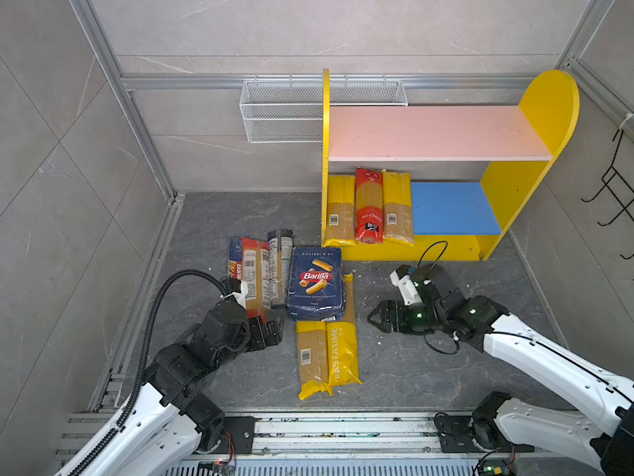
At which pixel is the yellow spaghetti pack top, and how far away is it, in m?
(341, 191), 0.997 m
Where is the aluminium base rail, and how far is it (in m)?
(236, 446), 0.734 m
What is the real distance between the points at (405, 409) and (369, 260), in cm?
41.1
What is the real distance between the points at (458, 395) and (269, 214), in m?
0.76
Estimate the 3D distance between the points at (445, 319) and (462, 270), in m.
0.47
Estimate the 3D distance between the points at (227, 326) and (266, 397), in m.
0.35
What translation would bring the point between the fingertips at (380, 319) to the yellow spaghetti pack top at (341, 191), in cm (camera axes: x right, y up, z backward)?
-7.8, 31.9, -19.9
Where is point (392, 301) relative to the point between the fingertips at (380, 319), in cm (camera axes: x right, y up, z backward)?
1.1, 6.3, 8.5
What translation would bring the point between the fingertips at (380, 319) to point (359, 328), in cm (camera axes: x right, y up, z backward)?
-3.6, -5.5, -11.1
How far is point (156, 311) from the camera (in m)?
0.54
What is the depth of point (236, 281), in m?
0.69
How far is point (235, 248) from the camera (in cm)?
103.6
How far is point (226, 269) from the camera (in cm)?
100.7
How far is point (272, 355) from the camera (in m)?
0.86
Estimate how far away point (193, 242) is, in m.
1.09
